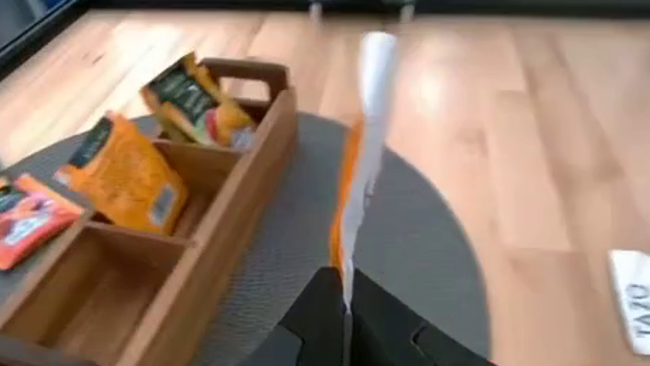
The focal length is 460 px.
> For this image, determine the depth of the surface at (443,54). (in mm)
480 millimetres.
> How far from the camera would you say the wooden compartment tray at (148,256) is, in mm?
238 millimetres.
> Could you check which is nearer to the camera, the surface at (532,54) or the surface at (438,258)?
The surface at (438,258).
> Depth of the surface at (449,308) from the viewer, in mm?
250 millimetres.
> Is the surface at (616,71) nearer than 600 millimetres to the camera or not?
Yep.
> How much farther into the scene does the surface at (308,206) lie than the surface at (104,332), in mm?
77 millimetres.
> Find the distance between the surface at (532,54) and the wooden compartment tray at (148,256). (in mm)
420 millimetres.
